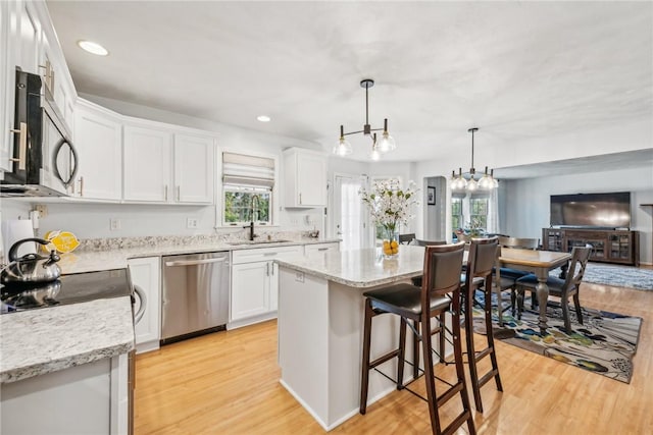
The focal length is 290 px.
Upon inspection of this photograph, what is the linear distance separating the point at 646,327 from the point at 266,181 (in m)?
4.79

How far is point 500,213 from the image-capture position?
900 centimetres

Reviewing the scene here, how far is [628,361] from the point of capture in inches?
97.3

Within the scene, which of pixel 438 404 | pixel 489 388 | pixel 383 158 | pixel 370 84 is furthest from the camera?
pixel 383 158

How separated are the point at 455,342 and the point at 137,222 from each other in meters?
3.19

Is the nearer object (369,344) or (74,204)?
(369,344)

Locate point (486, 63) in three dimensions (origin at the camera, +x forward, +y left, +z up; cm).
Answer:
(225, -124, 120)

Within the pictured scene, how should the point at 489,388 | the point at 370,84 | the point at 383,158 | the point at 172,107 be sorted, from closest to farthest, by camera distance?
the point at 489,388, the point at 370,84, the point at 172,107, the point at 383,158

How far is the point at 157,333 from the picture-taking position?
2721mm

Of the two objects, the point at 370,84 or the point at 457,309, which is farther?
the point at 370,84

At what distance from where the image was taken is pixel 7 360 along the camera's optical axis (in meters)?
0.71

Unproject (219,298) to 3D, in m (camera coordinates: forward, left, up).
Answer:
(3.05, 1.12, -0.86)

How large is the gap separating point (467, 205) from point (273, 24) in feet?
28.1

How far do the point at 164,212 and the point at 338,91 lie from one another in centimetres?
231

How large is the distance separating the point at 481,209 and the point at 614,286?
428 cm

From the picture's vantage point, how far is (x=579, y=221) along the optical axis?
7695 millimetres

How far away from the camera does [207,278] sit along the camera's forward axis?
9.70 feet

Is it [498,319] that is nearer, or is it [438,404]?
[438,404]

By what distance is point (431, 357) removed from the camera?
1.54 m

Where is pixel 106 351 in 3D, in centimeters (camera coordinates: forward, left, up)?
(80, 60, -37)

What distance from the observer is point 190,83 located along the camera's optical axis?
2.60 meters

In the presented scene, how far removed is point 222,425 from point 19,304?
124 cm

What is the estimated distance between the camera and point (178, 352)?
8.74 ft
